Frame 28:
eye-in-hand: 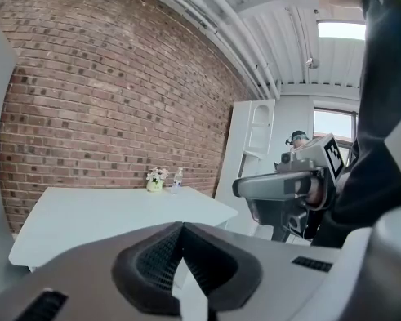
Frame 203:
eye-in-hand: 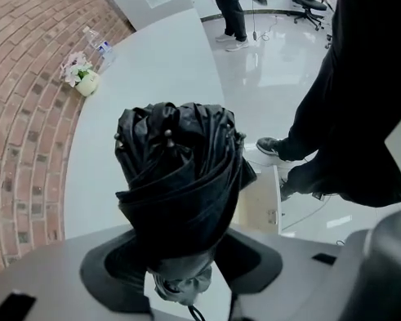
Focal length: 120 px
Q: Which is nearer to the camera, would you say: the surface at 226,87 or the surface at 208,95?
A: The surface at 208,95
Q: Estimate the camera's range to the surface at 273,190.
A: 345 millimeters
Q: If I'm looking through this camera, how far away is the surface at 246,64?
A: 1164 millimeters
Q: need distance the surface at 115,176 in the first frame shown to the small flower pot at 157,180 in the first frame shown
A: 306 millimeters
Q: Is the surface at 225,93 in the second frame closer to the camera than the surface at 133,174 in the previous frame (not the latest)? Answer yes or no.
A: No
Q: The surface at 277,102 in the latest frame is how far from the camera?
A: 1029 millimeters
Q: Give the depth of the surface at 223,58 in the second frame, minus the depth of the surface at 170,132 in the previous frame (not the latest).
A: 196 millimeters
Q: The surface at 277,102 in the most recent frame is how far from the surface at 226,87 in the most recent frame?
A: 502 millimeters
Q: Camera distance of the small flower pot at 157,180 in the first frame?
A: 865 millimeters
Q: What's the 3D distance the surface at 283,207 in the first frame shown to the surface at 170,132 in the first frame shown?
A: 1005 millimeters
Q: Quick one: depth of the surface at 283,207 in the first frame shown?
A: 157 millimeters
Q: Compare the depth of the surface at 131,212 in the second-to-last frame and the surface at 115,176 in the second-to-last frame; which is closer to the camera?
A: The surface at 131,212 in the second-to-last frame
